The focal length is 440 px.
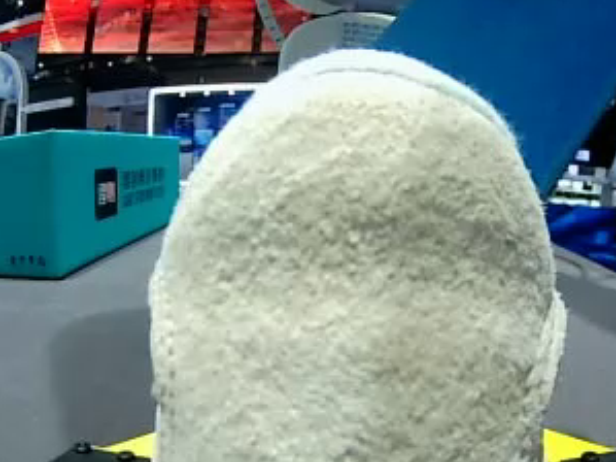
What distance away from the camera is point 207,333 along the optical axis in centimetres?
5.4

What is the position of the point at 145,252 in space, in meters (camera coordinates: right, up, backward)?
(-0.195, -0.022, -0.496)

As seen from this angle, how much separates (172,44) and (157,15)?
0.514m

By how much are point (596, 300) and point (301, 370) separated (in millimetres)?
387

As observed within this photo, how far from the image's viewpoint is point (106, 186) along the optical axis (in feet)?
1.517

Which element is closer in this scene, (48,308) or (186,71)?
(48,308)

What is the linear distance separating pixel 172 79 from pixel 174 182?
551.4cm

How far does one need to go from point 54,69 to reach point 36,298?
6.617m

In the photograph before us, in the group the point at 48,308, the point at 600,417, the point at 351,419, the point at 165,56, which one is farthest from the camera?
the point at 165,56

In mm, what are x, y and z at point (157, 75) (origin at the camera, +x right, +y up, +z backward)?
(-2121, 2146, -5521)

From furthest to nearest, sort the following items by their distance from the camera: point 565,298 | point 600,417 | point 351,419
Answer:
point 565,298
point 600,417
point 351,419

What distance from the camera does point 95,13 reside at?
5182mm

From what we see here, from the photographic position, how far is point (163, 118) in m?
5.596

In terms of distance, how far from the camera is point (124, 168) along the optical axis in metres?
0.507

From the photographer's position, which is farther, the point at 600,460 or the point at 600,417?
the point at 600,417

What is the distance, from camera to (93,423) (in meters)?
0.164

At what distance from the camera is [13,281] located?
0.364 metres

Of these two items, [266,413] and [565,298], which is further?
[565,298]

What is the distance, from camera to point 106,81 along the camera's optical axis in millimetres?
5466

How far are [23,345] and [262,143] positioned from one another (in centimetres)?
26.8

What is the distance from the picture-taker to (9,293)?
329mm

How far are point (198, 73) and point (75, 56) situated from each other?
1979 mm

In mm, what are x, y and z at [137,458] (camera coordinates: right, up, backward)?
(-36, -43, -73)
